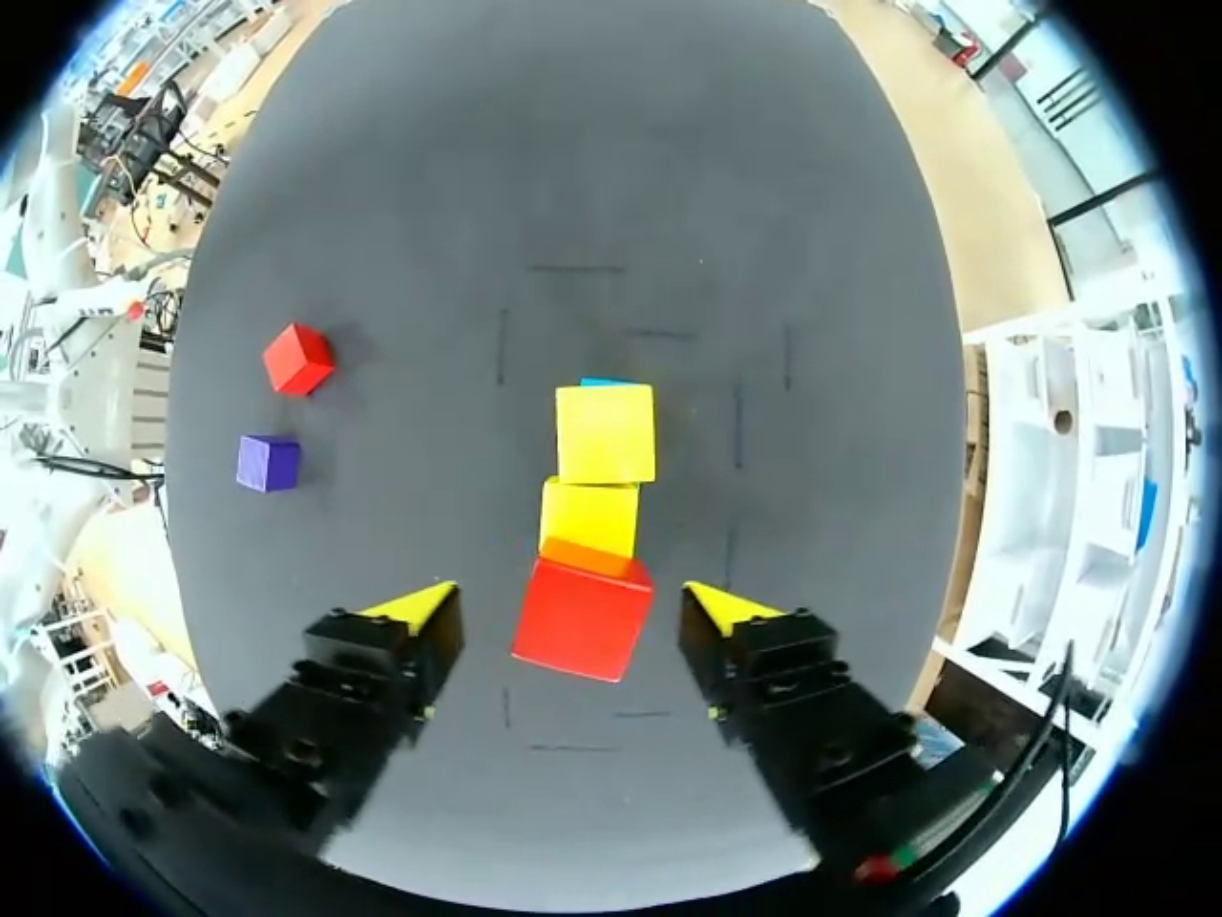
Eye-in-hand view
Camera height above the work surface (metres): 0.212
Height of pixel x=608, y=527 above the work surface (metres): 0.088
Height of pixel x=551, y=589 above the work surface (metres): 0.118
